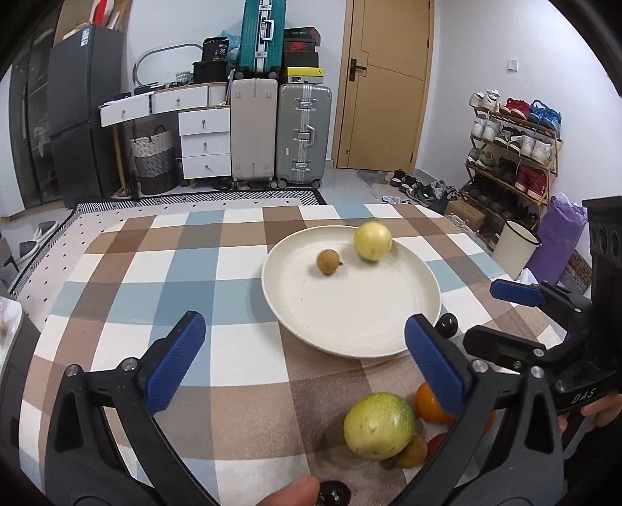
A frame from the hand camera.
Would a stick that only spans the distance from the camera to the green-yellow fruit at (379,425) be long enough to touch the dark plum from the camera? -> no
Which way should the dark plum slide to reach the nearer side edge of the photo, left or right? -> right
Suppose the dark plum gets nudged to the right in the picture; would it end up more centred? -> no
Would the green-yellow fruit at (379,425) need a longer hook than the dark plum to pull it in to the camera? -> no
